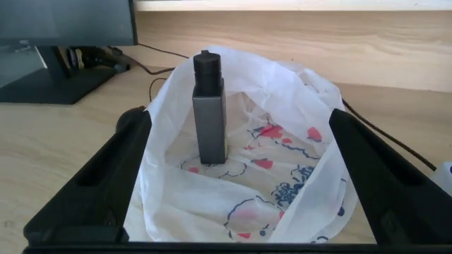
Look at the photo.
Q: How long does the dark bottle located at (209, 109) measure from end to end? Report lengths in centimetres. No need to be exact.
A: 15 cm
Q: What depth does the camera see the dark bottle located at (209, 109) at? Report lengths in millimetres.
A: 269 mm
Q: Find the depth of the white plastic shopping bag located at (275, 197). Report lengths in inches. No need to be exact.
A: 10 in
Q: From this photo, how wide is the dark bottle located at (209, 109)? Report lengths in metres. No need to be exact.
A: 0.04 m
